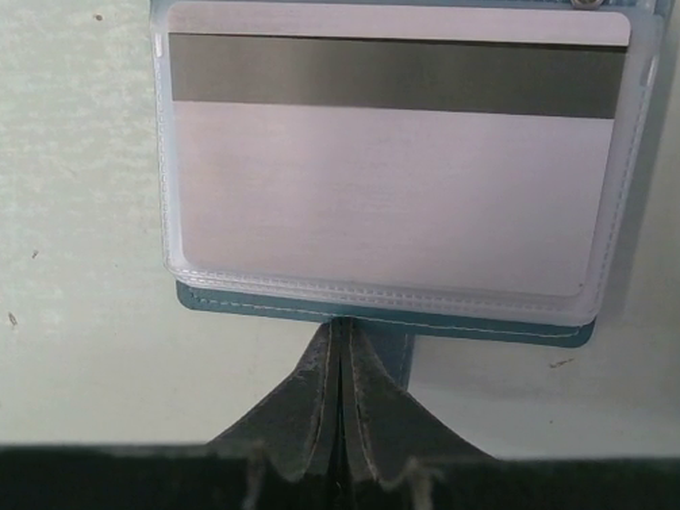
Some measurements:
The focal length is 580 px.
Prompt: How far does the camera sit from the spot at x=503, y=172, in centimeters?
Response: 11 cm

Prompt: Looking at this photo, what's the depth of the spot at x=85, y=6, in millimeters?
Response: 130 mm

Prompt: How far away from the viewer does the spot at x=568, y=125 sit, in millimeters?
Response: 109 mm

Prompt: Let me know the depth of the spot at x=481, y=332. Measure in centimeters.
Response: 13 cm

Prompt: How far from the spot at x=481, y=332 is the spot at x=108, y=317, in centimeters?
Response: 10 cm

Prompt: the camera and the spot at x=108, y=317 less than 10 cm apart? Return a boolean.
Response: false

